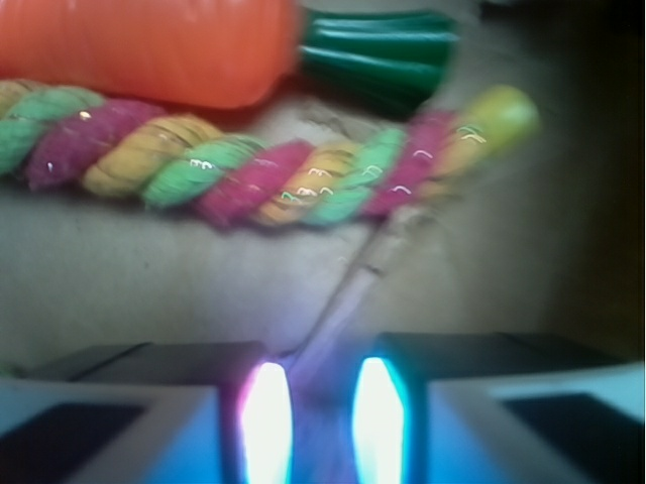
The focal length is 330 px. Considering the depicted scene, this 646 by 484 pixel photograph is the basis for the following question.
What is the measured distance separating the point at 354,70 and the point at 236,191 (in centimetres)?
3.3

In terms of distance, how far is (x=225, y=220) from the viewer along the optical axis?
6.3 cm

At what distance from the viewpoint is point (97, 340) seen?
0.07m

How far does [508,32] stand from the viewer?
8.1cm

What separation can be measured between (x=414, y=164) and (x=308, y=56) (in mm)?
29

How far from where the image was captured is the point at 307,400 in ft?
0.23

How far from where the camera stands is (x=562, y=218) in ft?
0.27

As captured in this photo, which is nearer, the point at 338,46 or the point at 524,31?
the point at 338,46

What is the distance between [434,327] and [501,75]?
0.218 feet

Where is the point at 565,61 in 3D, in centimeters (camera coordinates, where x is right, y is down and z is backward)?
(7.2, -5.2, -8.4)

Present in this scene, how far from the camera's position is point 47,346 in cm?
6.3

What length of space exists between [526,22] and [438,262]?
0.228 ft

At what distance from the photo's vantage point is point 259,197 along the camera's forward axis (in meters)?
0.06

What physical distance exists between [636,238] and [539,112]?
45mm

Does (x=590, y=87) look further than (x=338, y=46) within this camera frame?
Yes

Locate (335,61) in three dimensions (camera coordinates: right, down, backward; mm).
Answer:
(6, -36, -63)

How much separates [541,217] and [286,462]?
86mm

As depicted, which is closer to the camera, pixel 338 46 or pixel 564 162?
pixel 338 46

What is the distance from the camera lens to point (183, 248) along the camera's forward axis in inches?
2.73

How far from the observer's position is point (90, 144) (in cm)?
5.3

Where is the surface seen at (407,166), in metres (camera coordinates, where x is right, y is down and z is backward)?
(0.019, -0.015, -0.063)
